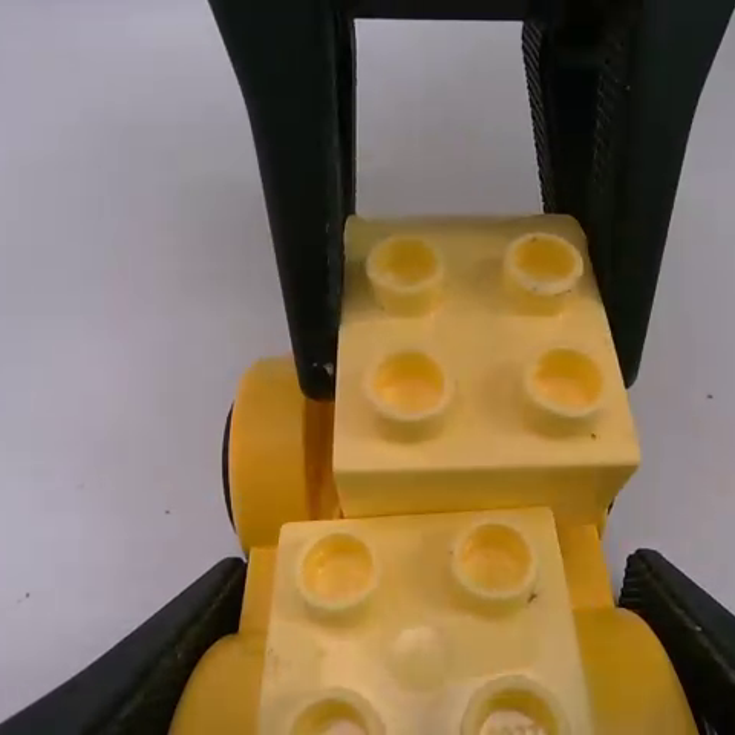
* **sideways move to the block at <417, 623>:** Left by 2 mm.
